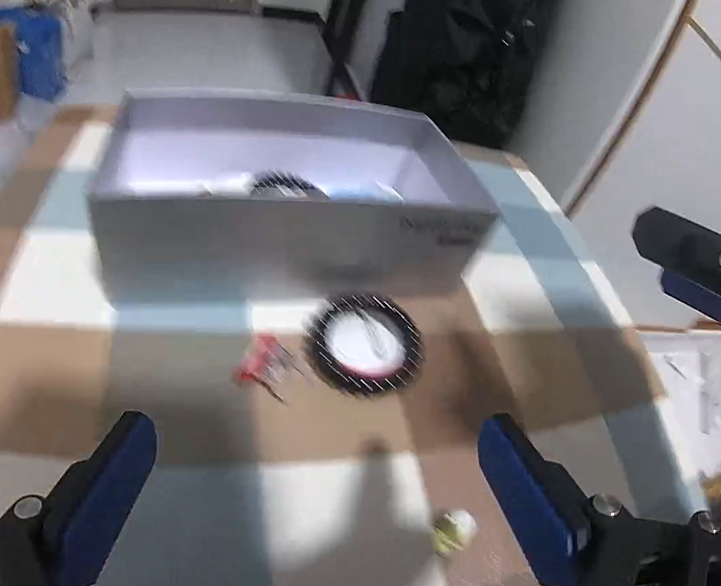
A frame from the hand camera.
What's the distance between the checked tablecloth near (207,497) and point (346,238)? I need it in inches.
4.6
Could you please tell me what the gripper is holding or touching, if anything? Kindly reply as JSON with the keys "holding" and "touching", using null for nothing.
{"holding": null, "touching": null}
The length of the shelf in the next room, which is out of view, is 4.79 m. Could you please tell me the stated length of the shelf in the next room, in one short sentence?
The shelf in the next room is 4.79 m long.
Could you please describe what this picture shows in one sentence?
A gripper's fingers are over a table with a checked cloth, on which there are an open grey box, a black ring-shaped item with a white centre, a small red and silver item and a small yellowish and white item.
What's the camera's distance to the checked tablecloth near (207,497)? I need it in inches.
5.1
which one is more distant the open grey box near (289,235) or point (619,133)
point (619,133)
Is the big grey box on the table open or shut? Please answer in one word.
Open
